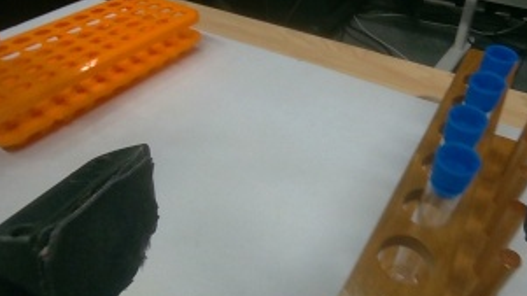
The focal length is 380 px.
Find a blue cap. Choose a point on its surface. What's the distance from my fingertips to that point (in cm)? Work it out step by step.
Where the fingertips would meet: pixel (330, 160), depth ≈ 11.2 cm
Blue cap: pixel (457, 163), depth ≈ 14.8 cm
Forward = object depth - fingertip depth = 14.8 - 11.2 = 3.6 cm
Right of the fingertips ≈ 5.3 cm
Down from the fingertips ≈ 0.4 cm
Total distance = sqrt(forward^2 + right^2 + down^2) = sqrt(3.6^2 + 5.3^2 + 0.4^2) = 6.4 cm
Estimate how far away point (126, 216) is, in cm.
7.5
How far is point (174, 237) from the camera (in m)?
0.27
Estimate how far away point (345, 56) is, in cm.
48.9
